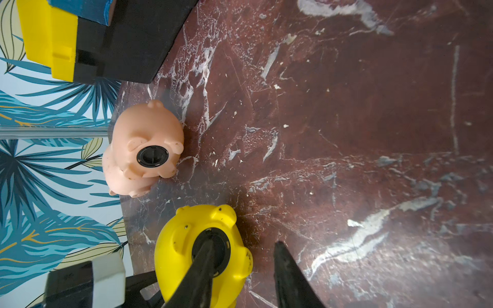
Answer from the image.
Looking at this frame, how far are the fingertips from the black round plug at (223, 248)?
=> 9.5 centimetres
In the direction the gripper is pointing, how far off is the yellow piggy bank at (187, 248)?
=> 5.0 centimetres
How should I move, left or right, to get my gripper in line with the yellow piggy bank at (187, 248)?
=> Left
